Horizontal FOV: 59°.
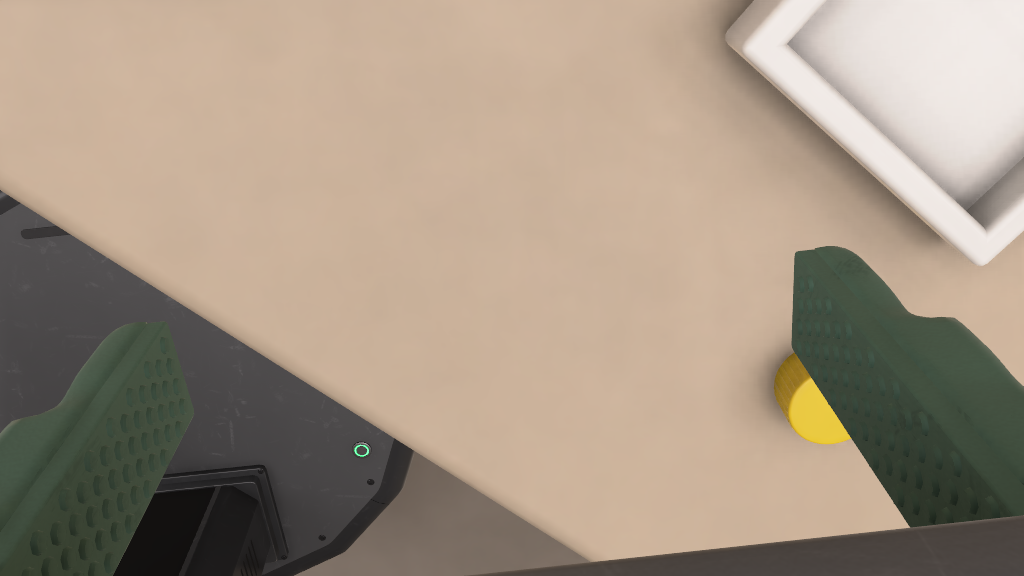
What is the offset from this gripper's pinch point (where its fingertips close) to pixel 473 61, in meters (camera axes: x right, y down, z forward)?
(-0.007, -0.078, 0.112)

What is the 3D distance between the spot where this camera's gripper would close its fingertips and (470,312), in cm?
14.9

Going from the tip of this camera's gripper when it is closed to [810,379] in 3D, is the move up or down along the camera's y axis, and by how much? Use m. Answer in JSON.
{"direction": "down", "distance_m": 0.023}

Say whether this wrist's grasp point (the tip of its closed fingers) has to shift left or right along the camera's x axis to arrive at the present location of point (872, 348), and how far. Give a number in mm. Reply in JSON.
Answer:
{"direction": "right", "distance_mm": 56}

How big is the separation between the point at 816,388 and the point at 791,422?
1.5 cm

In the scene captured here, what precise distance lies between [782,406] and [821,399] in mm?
15

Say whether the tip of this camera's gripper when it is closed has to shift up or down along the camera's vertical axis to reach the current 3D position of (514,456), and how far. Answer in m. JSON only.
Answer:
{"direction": "down", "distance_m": 0.055}

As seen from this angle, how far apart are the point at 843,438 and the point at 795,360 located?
0.032 meters

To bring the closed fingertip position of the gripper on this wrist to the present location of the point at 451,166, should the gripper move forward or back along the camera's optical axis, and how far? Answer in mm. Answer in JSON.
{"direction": "forward", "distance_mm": 126}

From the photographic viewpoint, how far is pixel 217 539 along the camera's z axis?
91.5 cm

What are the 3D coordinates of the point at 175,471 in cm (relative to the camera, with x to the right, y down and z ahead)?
(-37.4, 20.4, 100.0)

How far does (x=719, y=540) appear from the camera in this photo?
359 mm

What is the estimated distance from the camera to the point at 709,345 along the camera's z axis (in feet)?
1.053

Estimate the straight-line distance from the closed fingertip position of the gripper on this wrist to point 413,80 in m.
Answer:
0.137

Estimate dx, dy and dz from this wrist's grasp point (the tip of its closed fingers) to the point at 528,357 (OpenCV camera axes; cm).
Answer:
(1.1, 1.6, 15.7)

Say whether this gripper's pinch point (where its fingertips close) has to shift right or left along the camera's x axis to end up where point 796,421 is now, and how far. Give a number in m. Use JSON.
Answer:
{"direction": "right", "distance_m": 0.104}

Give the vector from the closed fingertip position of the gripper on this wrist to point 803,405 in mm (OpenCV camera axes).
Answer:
(105, 32, 148)

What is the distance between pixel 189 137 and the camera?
0.929ft

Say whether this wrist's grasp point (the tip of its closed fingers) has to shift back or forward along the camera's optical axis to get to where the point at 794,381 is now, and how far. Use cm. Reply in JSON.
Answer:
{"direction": "forward", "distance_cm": 15.0}

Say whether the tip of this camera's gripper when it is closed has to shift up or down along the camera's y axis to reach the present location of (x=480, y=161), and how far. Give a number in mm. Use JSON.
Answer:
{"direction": "up", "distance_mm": 49}
